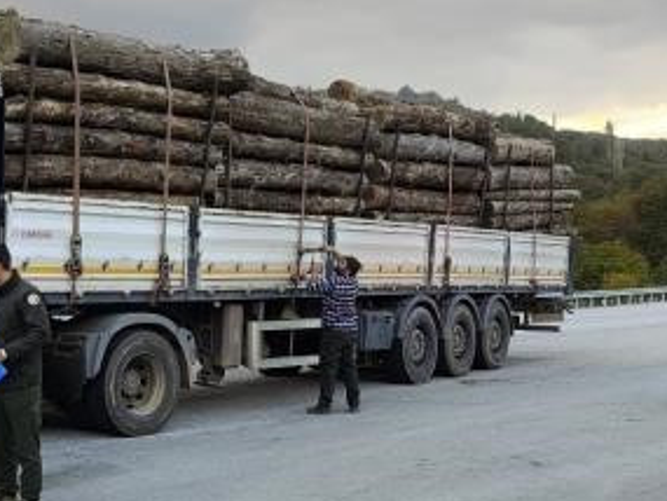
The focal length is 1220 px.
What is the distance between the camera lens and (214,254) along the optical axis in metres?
11.0

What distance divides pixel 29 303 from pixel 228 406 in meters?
5.66

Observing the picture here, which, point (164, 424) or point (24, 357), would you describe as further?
point (164, 424)

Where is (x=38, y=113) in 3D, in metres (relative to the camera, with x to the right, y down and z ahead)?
(-2.32, -1.08, 9.42)

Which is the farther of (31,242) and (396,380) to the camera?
(396,380)

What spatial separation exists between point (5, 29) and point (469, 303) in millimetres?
7840

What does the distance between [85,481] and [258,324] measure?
3.83 m

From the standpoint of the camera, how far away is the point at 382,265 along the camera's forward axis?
1363 cm

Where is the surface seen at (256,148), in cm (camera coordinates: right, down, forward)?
(-76, -100, 1194)

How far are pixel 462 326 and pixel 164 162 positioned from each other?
5903 mm

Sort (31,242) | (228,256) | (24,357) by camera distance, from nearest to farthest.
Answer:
1. (24,357)
2. (31,242)
3. (228,256)

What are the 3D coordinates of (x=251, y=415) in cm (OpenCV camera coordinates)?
(-78, 157, 1164)

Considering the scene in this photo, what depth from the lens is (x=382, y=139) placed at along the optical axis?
14.2m

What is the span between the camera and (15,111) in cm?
925

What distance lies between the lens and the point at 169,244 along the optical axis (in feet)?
34.2

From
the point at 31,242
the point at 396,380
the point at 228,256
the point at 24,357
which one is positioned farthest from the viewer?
the point at 396,380

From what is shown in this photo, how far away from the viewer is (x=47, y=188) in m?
9.52

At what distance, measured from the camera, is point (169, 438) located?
394 inches

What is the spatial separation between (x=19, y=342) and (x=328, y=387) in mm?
5375

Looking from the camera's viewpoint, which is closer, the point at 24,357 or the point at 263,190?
the point at 24,357

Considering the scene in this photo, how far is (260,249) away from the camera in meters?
11.6

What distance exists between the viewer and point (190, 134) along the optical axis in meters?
11.0

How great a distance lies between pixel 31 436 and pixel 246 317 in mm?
5008
